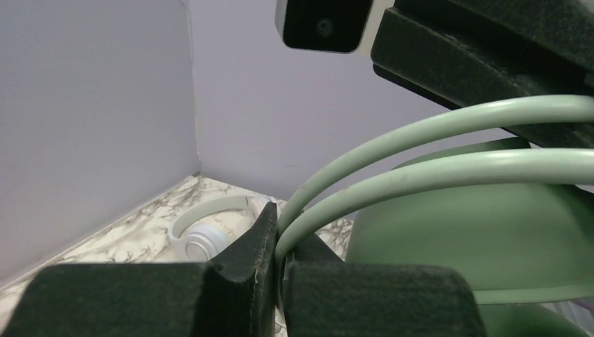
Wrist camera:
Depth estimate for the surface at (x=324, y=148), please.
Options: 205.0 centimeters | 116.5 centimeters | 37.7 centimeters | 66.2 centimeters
66.2 centimeters
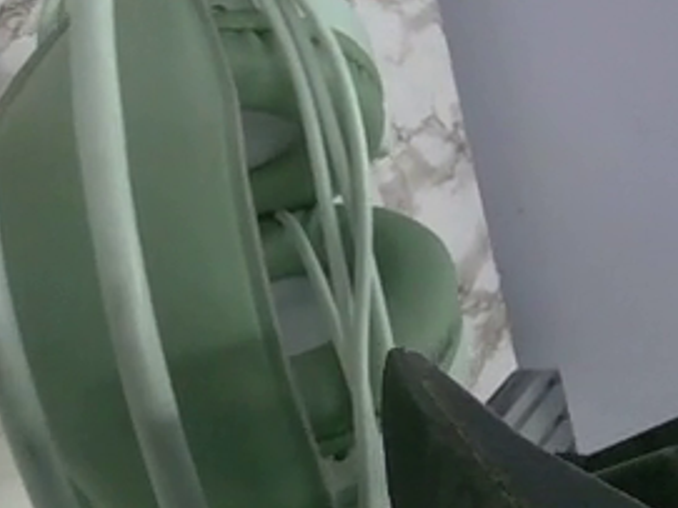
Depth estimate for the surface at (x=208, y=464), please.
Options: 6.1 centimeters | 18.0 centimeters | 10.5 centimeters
18.0 centimeters
